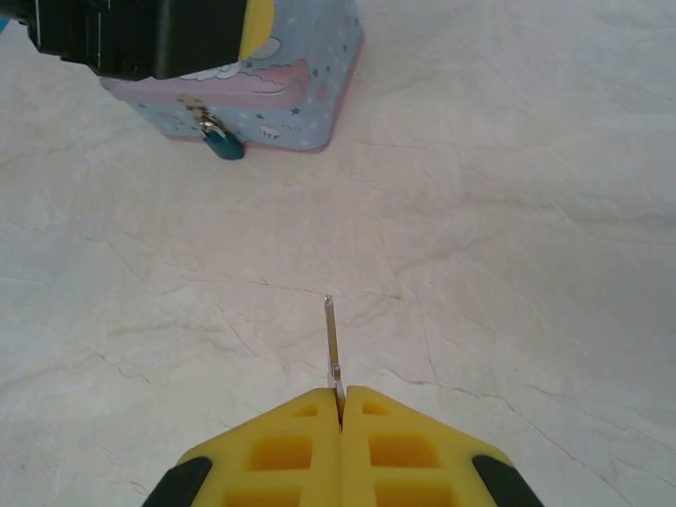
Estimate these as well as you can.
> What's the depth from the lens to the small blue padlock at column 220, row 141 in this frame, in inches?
13 in
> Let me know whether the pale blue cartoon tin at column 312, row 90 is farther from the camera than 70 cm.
no
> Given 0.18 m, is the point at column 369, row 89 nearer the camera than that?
no
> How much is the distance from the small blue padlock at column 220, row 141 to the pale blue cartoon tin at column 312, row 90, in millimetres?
92 mm
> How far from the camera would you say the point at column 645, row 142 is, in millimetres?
255 mm
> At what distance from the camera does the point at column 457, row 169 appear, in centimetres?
29 cm
